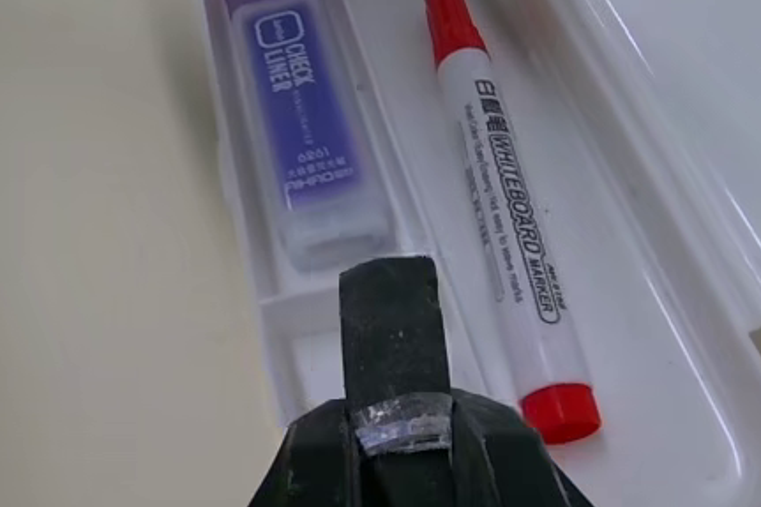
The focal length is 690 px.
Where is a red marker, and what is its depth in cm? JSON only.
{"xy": [541, 341], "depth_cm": 13.3}
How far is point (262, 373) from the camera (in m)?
0.15
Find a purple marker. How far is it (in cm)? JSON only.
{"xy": [316, 170], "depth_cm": 15.7}
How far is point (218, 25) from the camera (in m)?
0.19
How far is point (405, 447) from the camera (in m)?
0.09
